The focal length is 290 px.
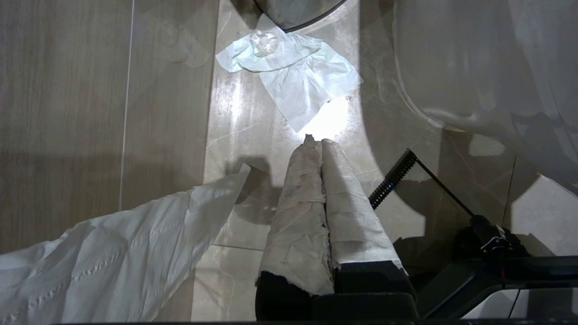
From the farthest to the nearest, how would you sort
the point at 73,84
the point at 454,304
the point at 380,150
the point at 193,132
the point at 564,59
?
the point at 380,150
the point at 193,132
the point at 454,304
the point at 73,84
the point at 564,59

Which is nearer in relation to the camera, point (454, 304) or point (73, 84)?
point (73, 84)

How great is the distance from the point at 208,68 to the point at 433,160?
1.587 feet

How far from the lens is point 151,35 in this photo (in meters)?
0.338

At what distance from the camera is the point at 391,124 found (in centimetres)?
59.7

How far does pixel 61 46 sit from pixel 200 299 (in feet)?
1.819

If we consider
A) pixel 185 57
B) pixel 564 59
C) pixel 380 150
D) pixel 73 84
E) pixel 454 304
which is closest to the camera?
pixel 564 59

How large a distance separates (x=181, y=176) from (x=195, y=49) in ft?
0.693

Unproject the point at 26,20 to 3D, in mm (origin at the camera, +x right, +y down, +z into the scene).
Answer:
(-177, -97, 195)

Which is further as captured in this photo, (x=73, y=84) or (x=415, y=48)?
(x=415, y=48)

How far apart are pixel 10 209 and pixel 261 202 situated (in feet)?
1.369

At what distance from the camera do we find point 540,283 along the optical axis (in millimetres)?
353

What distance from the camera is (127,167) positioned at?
1.086ft

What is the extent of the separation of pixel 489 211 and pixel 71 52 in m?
0.727

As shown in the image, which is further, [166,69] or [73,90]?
[166,69]

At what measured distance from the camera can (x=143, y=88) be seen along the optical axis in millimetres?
340

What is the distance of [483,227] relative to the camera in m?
0.466

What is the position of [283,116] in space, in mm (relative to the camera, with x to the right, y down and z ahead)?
(-15, -99, 585)

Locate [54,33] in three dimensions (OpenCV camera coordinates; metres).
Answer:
(-0.176, -0.098, 0.216)

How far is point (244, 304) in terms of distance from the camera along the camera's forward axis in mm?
626

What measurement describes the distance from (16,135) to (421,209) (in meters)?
0.627

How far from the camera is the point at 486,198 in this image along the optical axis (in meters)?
0.609

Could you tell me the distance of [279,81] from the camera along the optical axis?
1.889 feet
